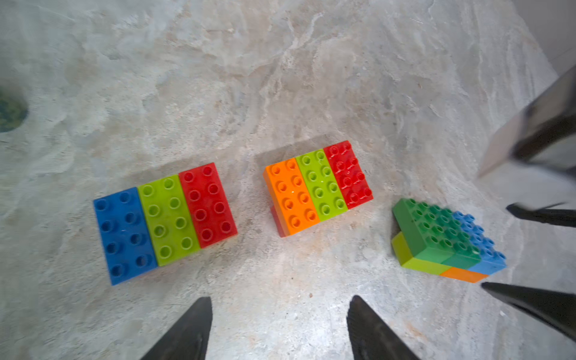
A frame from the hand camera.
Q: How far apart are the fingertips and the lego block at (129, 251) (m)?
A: 0.124
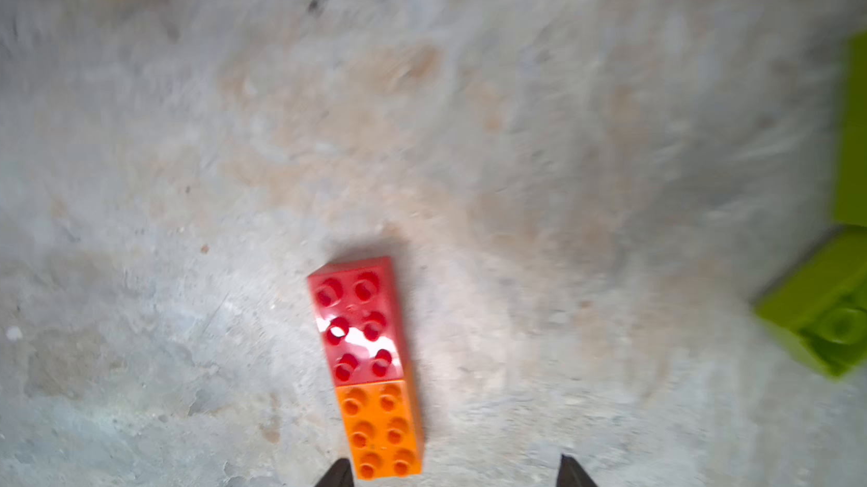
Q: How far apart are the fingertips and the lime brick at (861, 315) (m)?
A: 0.165
